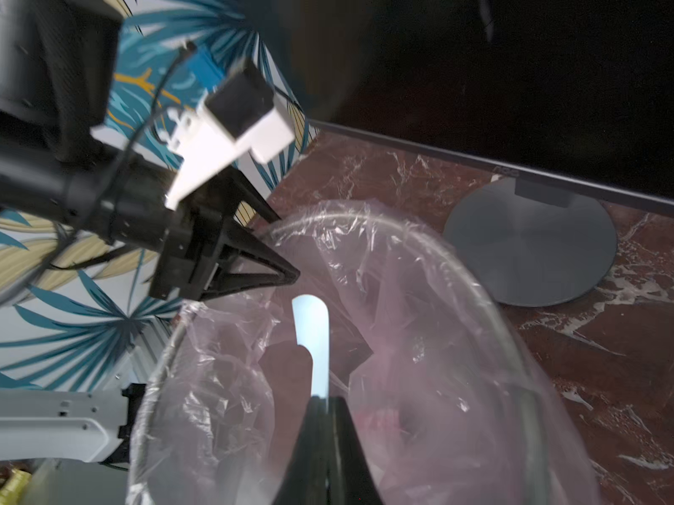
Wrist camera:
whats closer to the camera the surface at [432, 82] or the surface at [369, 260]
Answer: the surface at [369, 260]
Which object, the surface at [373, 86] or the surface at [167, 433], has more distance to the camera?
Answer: the surface at [373, 86]
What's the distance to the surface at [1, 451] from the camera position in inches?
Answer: 10.7 inches
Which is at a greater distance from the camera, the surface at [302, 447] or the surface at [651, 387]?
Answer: the surface at [651, 387]
